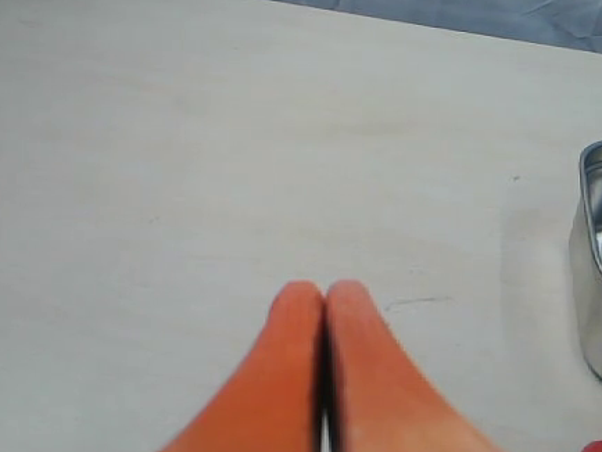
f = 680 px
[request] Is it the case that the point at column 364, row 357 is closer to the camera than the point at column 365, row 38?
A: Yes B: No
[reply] A: Yes
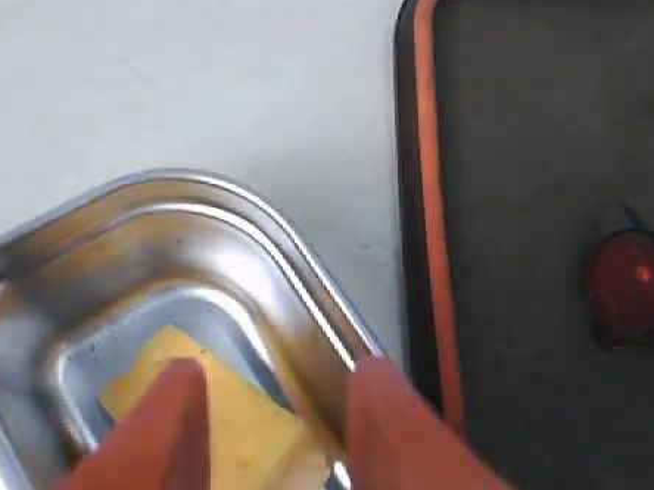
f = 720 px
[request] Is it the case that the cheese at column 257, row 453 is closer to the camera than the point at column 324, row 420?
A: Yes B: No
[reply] A: Yes
